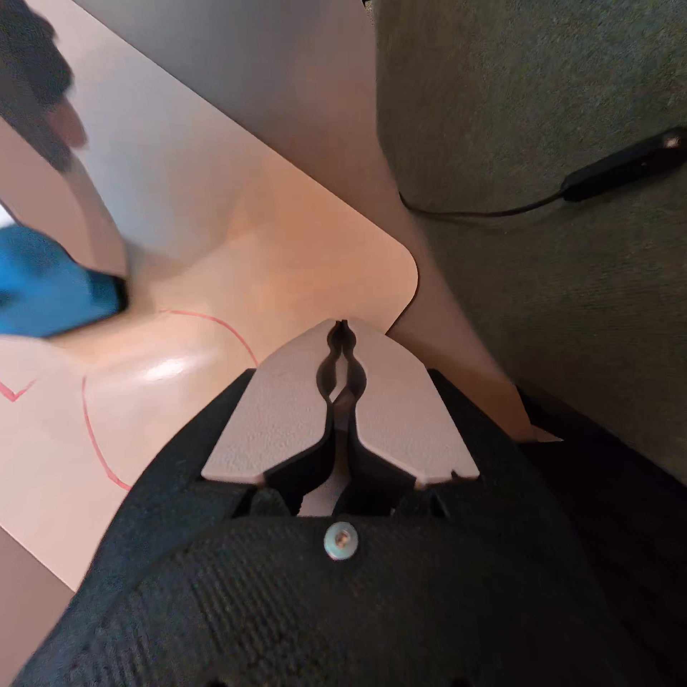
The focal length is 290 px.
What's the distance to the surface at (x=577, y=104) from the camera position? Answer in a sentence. The camera is separated from the surface at (x=577, y=104) by 3.0 in.
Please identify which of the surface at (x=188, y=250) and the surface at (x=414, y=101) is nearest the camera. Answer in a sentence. Between the surface at (x=188, y=250) and the surface at (x=414, y=101), the lens is nearest to the surface at (x=414, y=101).
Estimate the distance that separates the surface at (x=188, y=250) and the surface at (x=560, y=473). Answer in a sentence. The 3D distance between the surface at (x=188, y=250) and the surface at (x=560, y=473) comes to 8.2 in.
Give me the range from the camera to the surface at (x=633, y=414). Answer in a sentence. Seen from the camera, the surface at (x=633, y=414) lies at a depth of 4.0 in.
